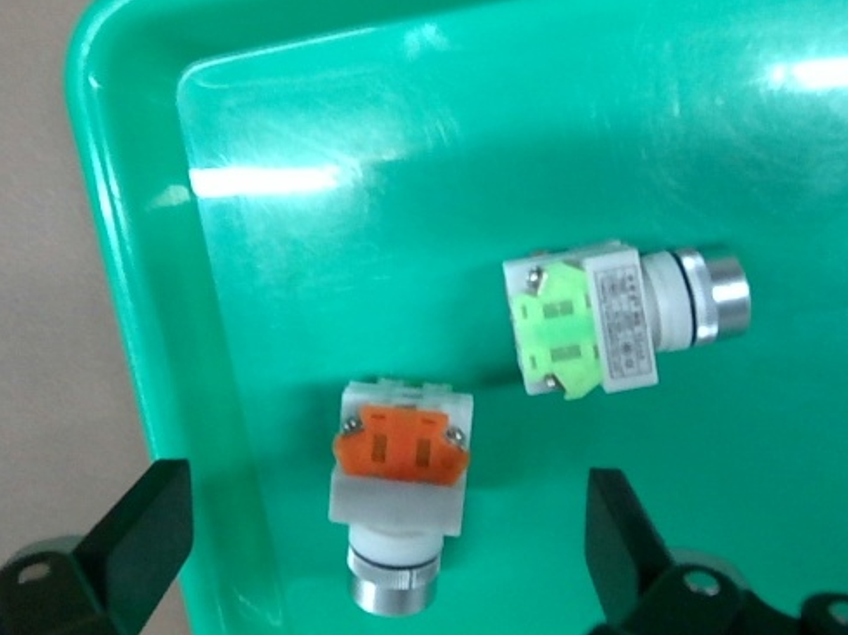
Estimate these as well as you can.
The straight-line distance between the gripper tips and the tray near <618, 479> is six centimetres.
The orange-faced grey button near <396, 479> sits two centimetres from the gripper's fingertips.
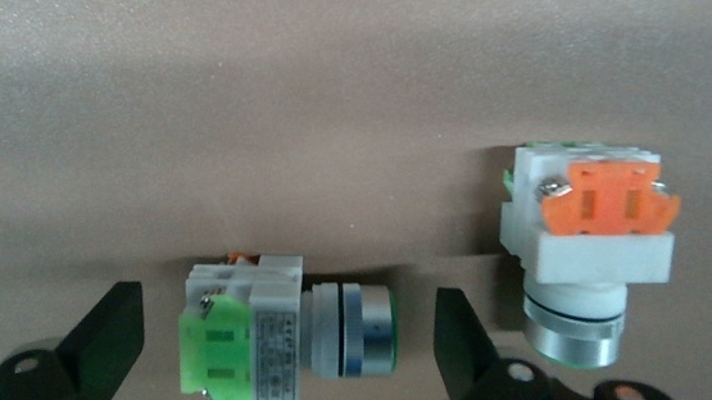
The straight-line distance between the gripper tips and the pale green grey-bodied switch near <279, 335> is three centimetres.
The orange-faced grey switch near <593, 245> sits nine centimetres from the gripper's fingertips.
